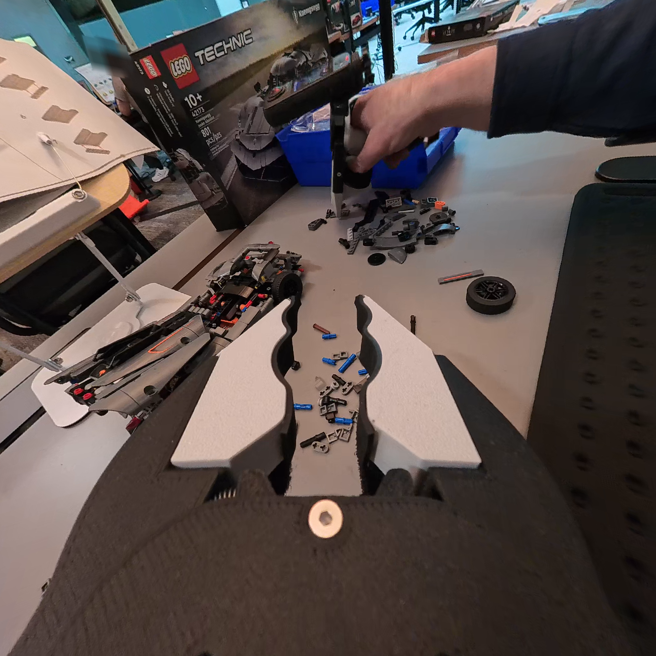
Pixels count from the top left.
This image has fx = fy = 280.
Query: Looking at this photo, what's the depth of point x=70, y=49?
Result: About 456.5 centimetres.
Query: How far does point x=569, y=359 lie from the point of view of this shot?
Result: Approximately 21.4 centimetres.
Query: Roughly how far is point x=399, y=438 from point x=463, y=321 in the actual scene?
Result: Straight line: 24.8 centimetres.
